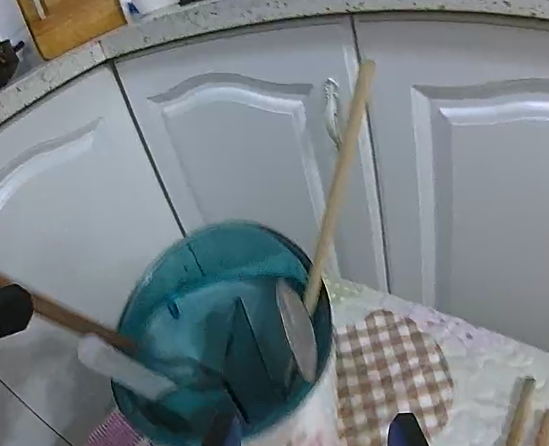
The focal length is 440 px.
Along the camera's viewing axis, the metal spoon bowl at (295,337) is 172 millimetres out.
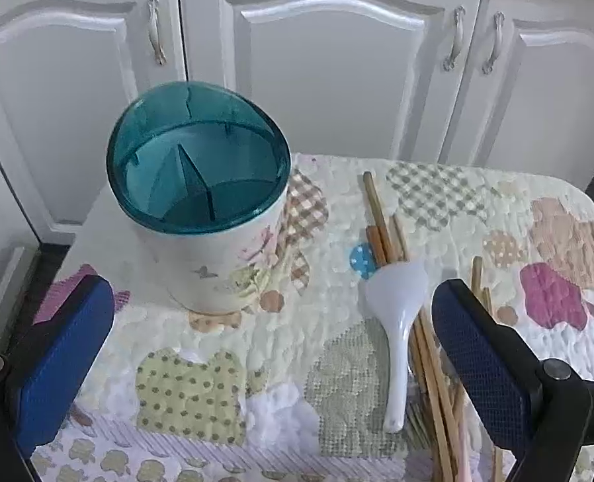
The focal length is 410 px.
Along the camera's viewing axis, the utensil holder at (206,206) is 260 millimetres out.
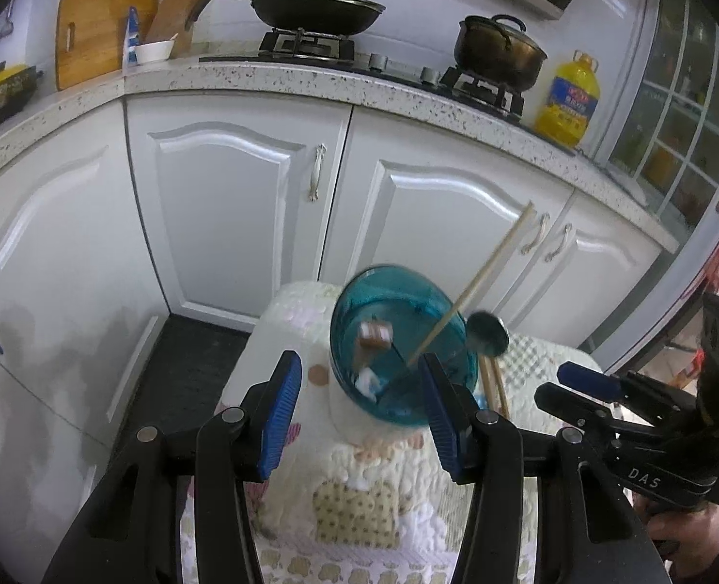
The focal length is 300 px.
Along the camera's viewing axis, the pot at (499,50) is 430 millimetres out.
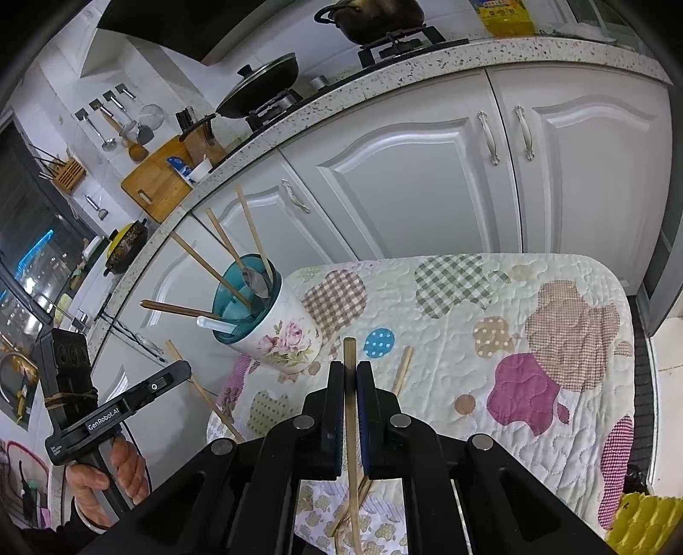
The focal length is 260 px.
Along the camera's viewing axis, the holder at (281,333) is 304 millimetres out.
